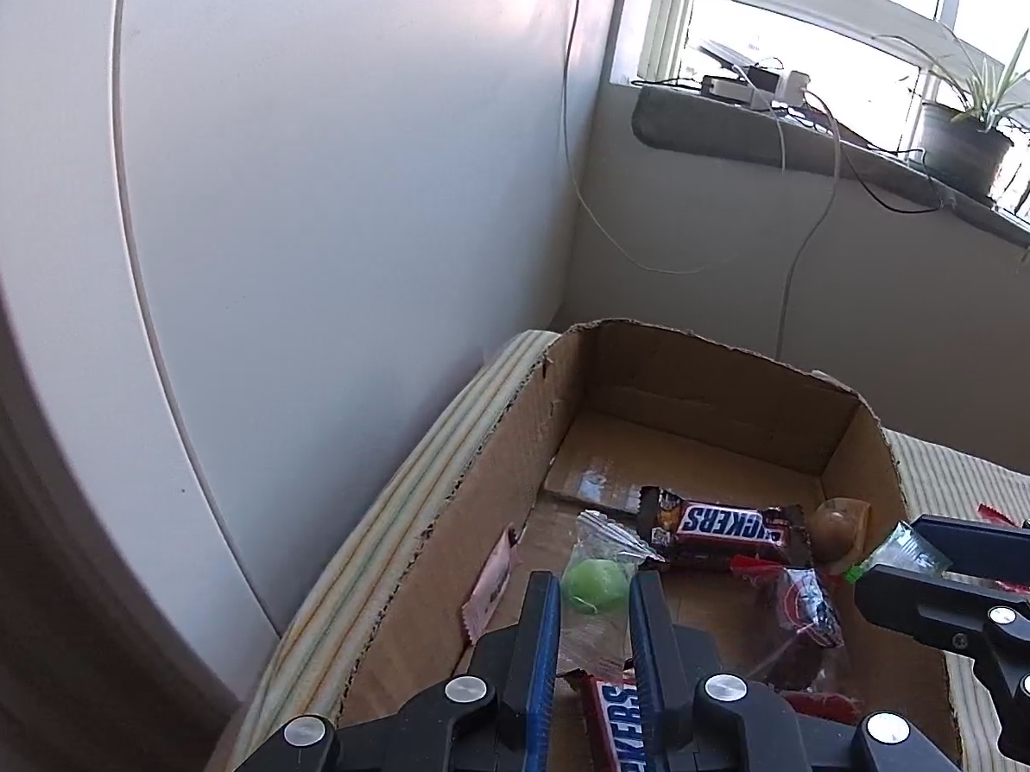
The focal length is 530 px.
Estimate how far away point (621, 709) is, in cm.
15.6
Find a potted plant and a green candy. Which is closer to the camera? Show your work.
Potted plant: at (966, 143), depth ≈ 49.5 cm
Green candy: at (597, 584), depth ≈ 12.9 cm
Depths: 12.9 < 49.5
Answer: green candy
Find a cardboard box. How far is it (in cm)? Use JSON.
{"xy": [621, 408], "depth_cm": 31.4}
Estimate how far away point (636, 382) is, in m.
0.306
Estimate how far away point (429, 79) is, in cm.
19.9
